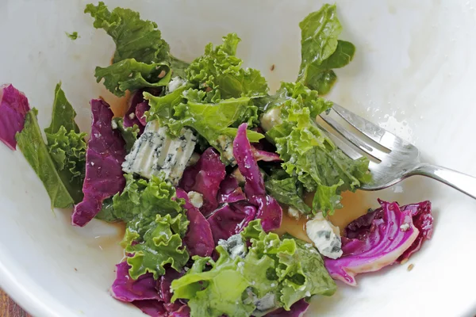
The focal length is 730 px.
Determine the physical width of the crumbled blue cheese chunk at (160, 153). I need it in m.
roughly 0.035 m
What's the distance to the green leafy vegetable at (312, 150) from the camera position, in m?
roughly 0.389 m
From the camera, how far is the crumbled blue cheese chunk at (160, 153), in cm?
roughly 39.7 cm
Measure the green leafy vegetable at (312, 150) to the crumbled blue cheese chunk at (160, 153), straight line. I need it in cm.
roughly 8.2 cm
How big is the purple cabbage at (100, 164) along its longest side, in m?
roughly 0.066 m
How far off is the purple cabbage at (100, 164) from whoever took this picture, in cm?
roughly 39.0 cm
